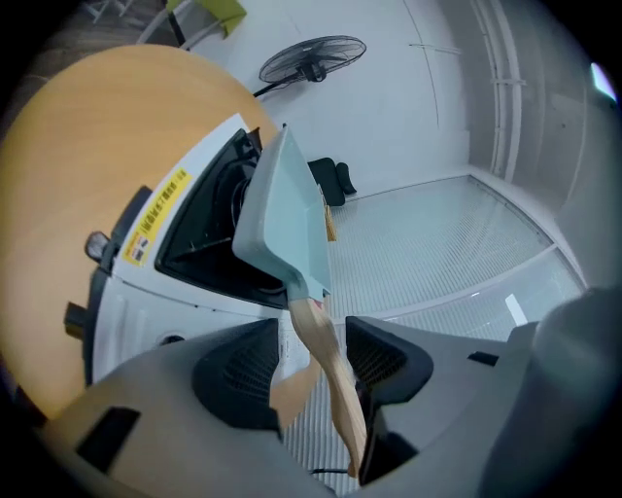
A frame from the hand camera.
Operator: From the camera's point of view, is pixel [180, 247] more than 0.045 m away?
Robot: Yes.
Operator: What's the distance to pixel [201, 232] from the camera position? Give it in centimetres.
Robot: 9.7
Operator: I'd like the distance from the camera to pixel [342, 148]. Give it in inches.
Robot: 46.5
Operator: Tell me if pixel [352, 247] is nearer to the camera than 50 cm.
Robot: No.
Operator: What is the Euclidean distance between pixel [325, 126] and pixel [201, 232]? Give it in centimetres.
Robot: 144.5
